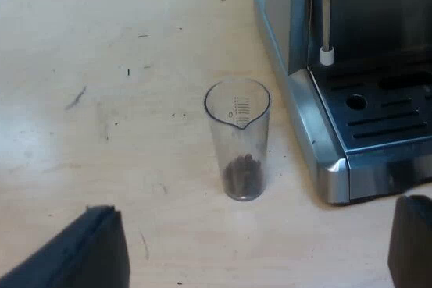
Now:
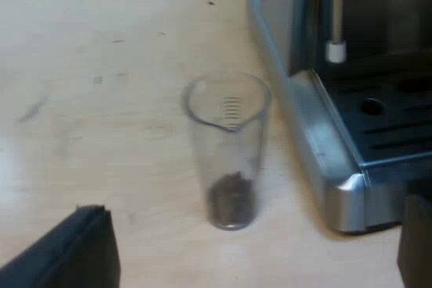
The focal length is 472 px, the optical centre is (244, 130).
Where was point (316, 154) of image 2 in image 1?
[310, 141]
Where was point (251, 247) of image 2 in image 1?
[259, 214]
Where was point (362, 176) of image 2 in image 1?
[347, 160]
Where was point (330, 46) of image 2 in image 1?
[321, 52]
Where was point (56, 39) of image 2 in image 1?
[88, 34]
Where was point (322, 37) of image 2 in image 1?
[317, 43]
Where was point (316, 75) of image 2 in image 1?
[311, 74]
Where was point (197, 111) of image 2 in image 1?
[213, 110]
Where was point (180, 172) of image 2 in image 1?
[201, 153]
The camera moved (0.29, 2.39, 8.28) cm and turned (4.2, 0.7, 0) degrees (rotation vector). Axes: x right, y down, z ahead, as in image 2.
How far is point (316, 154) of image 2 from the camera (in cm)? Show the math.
In image 1: (310, 141)
Lens distortion: small
With the camera's turn undone = (310, 141) rotated by (-4.2, -0.7, 0) degrees = (304, 176)
Shift in y = 176 - 154 = 22 px
Pixels from centre = 176 - 130 = 46 px
Depth = (focal length · move down - pixels from centre · move ahead) / shift = (472 · 2.39 - 46 · 8.28) / 22 = (1128.08 - 380.88) / 22 = 747.2 / 22 = 34.0 cm
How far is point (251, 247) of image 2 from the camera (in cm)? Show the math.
In image 1: (259, 214)
Lens distortion: small
With the camera's turn undone = (259, 214) rotated by (-4.2, -0.7, 0) degrees = (253, 250)
Shift in y = 250 - 247 = 3 px, too small to triangulate
Depth ≈ 33.6 cm
